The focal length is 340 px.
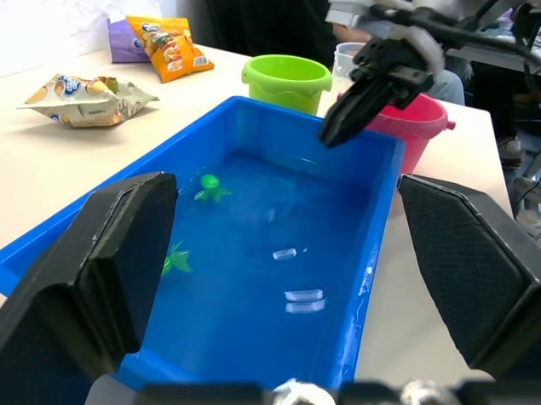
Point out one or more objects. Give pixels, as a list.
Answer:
- clear cup [347, 57]

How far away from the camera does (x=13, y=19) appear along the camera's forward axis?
577mm

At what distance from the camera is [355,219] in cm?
30.9

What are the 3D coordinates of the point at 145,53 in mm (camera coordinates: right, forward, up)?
(-245, 645, 291)

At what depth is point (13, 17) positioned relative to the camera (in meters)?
0.576

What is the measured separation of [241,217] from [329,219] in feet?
0.264

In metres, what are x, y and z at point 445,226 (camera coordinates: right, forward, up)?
(0.039, 0.075, -0.006)

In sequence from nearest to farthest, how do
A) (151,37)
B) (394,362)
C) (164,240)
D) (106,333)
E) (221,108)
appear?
1. (106,333)
2. (164,240)
3. (394,362)
4. (221,108)
5. (151,37)

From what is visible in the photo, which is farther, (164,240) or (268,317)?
(268,317)

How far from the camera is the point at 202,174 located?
34.6 centimetres

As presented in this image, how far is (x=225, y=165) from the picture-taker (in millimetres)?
371

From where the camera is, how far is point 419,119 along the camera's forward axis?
1.104 ft

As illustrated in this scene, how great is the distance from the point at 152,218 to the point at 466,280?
0.068 m

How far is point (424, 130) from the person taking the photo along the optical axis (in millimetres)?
275

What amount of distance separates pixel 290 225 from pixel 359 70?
155 mm

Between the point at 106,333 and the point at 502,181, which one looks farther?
the point at 502,181

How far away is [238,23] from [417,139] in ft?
2.777

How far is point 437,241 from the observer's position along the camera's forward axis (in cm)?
7.8
